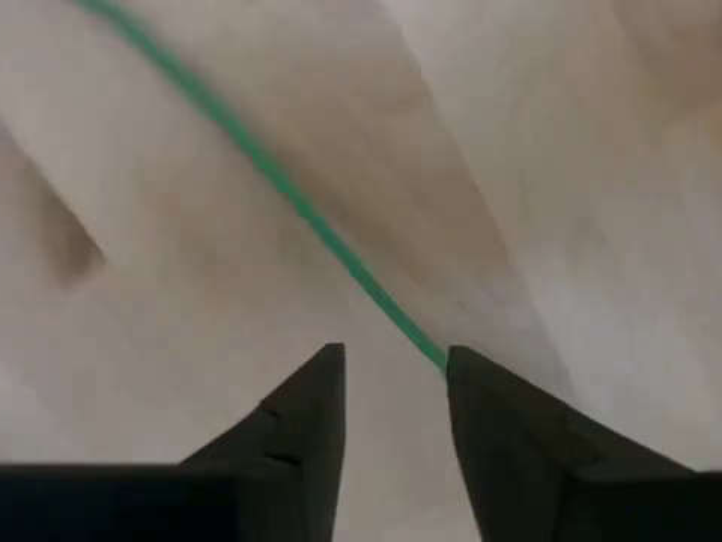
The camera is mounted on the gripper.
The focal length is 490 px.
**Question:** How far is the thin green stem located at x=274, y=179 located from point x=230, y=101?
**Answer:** About 21 mm, straight-line.

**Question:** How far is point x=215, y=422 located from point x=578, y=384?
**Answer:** About 109 mm, straight-line.

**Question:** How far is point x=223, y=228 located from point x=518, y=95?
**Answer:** About 80 mm, straight-line.

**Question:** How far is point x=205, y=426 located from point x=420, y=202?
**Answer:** About 91 mm, straight-line.

